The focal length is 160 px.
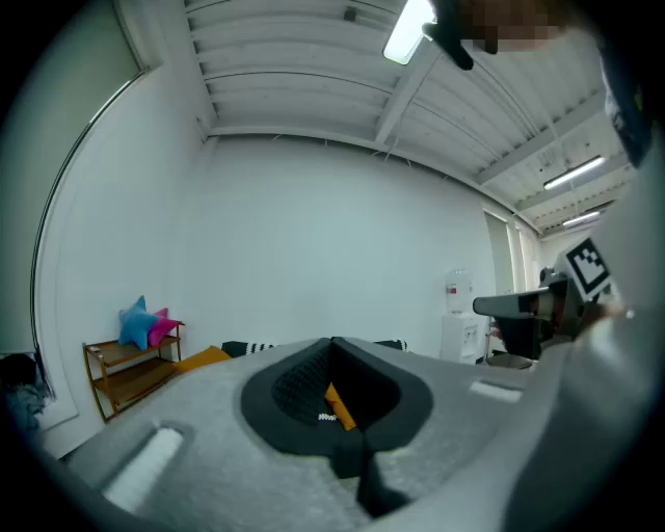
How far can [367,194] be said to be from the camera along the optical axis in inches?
58.37

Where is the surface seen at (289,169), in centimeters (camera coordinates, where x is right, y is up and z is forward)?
(-42.4, 93.1, 136.8)

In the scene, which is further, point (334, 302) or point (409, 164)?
point (409, 164)

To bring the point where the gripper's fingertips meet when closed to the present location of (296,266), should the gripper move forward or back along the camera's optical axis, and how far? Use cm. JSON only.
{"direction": "forward", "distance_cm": 114.8}

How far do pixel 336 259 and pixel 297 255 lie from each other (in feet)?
1.064

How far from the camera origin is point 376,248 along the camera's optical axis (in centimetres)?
141.2

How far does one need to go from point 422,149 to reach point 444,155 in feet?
1.158

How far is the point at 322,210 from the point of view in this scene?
1.368 meters

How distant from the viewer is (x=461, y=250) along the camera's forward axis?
1.641m

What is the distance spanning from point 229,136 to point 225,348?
2178mm

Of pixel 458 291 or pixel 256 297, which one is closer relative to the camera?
pixel 256 297

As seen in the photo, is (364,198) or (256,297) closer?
(256,297)

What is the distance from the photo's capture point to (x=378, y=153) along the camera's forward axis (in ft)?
5.280

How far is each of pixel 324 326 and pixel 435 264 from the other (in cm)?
132.2

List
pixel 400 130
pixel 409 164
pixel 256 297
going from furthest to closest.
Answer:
pixel 409 164 → pixel 400 130 → pixel 256 297

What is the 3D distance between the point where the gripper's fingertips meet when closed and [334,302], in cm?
118.8

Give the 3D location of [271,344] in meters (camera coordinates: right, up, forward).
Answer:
(-0.488, -0.638, 1.130)

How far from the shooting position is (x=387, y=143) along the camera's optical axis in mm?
1416

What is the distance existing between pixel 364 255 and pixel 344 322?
2.005ft

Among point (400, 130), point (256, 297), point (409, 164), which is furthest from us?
point (409, 164)

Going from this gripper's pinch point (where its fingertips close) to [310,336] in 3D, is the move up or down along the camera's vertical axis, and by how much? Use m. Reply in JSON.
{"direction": "down", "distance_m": 0.524}

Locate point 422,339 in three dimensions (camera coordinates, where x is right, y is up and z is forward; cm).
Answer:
(90.3, -75.2, 137.0)

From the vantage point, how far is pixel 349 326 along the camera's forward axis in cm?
126.4

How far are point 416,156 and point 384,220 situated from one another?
0.963 m

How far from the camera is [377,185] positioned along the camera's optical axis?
152.6cm

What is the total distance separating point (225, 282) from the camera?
3.707ft

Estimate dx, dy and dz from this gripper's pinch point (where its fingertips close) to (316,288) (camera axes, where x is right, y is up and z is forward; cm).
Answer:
(-14.1, -13.8, 115.2)
